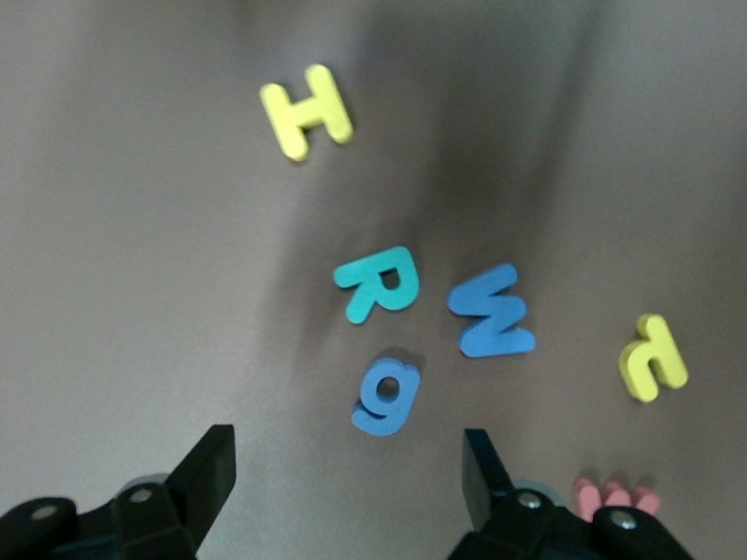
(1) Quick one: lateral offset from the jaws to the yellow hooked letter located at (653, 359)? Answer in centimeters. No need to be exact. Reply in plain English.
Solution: Estimate: 13 cm to the right.
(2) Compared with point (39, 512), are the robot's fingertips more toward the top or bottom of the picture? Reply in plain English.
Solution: The robot's fingertips are closer to the top edge than point (39, 512).
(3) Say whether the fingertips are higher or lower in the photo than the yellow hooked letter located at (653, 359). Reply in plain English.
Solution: In the photo, the fingertips appear lower than the yellow hooked letter located at (653, 359).
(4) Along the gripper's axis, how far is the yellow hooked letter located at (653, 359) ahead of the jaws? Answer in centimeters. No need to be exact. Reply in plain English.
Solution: Roughly 4 cm.
